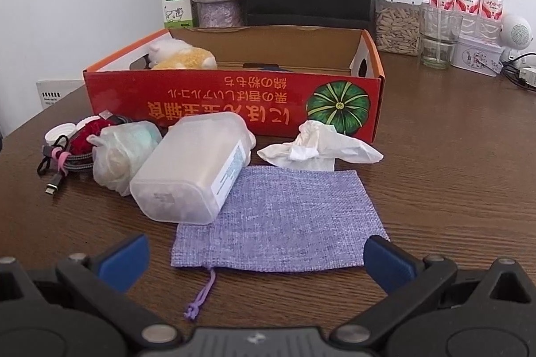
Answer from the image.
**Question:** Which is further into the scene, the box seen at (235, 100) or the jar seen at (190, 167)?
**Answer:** the box

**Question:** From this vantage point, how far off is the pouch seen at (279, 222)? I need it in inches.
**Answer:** 8.7 in

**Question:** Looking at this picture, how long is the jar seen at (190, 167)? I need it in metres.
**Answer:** 0.101 m

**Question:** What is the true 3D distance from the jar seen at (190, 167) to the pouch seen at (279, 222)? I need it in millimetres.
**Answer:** 71 mm

